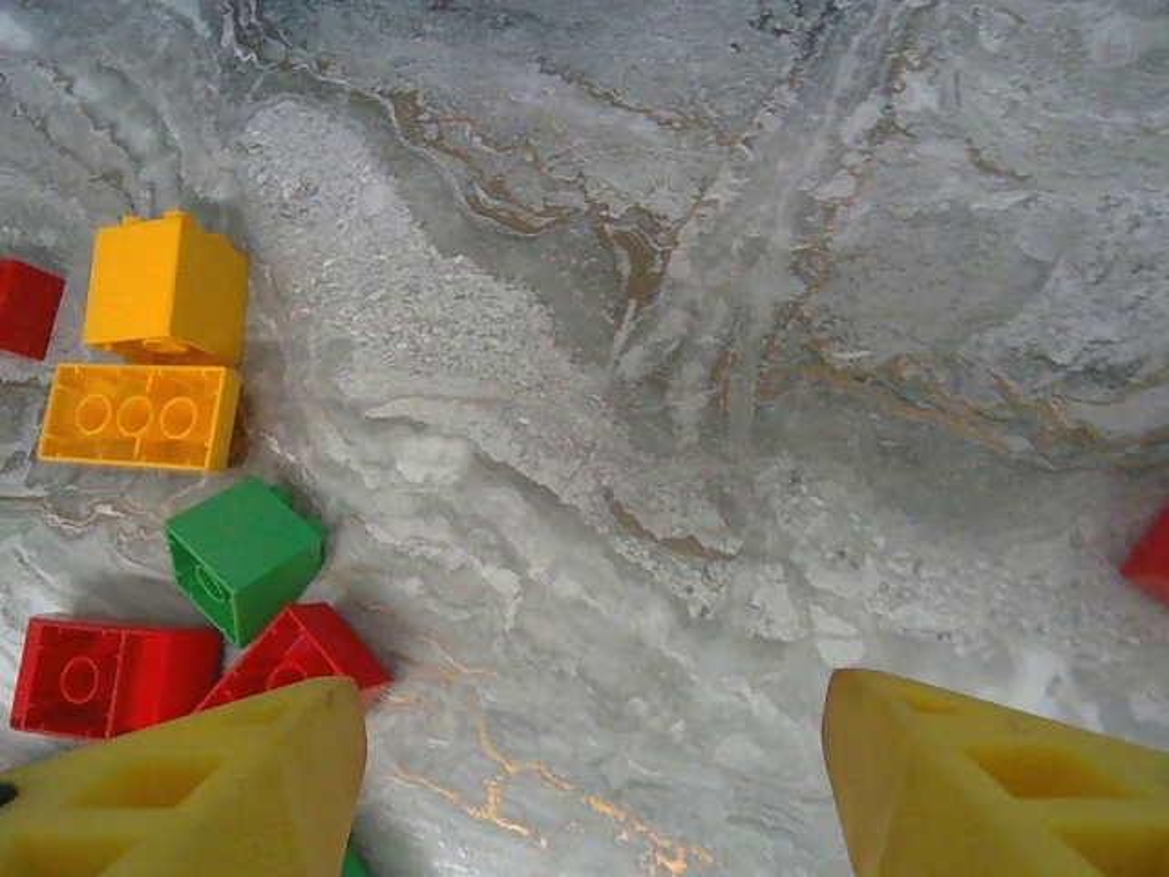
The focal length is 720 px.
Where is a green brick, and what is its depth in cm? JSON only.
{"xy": [243, 554], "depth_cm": 19.7}
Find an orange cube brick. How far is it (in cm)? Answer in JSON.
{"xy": [170, 282], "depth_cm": 21.2}
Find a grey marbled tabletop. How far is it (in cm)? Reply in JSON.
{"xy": [768, 366], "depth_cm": 19.9}
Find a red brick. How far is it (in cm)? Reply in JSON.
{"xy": [101, 675], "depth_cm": 20.5}
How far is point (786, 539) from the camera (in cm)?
19.0
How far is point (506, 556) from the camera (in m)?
0.206
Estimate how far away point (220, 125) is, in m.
0.260
